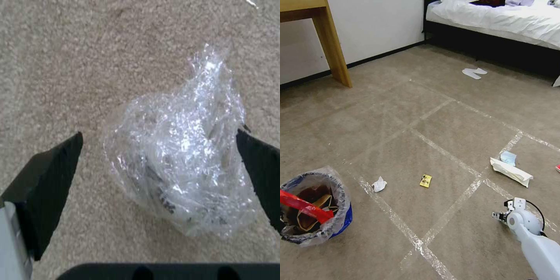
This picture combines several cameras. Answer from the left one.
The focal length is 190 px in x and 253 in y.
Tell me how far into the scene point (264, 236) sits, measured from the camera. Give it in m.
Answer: 0.159m
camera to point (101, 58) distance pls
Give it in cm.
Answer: 15.2cm
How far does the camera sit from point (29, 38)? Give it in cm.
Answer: 14.7cm
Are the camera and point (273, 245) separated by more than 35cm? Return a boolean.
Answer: False
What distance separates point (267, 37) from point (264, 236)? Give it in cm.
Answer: 13.3cm
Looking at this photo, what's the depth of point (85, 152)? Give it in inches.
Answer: 5.8in
